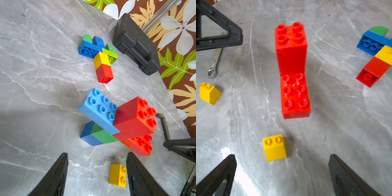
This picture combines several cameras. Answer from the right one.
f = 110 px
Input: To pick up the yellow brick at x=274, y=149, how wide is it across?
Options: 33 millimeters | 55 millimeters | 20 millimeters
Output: 33 millimeters
